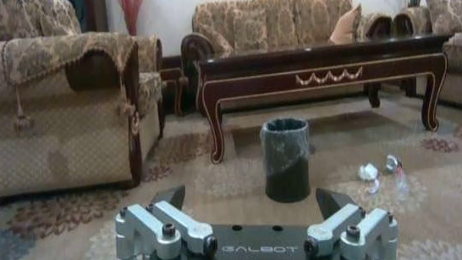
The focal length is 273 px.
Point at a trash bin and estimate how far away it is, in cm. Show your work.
Location: (286, 158)
Edge pixels: (263, 161), (308, 158)
Span in the image = √((308 - 263)² + (161 - 158)²) = 45 px
Real span ≈ 21.0 cm
Distance = focal length · real span / span in the image = 273 · 21.0 / 45 = 127.4 cm
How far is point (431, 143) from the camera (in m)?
1.69
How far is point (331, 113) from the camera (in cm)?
252.5
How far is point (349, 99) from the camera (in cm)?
293.7
